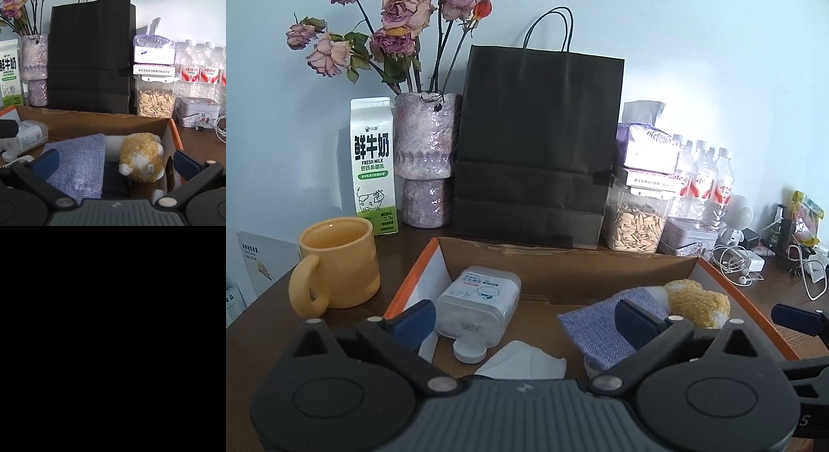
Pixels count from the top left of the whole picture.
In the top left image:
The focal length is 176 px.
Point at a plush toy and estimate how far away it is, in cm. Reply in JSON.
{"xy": [140, 158], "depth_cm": 19.6}
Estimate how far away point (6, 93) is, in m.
0.494
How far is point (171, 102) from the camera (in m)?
0.437
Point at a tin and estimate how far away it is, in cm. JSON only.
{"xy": [199, 111], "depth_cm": 40.9}
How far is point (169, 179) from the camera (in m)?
0.205
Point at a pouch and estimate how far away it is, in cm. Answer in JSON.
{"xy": [79, 161], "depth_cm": 19.8}
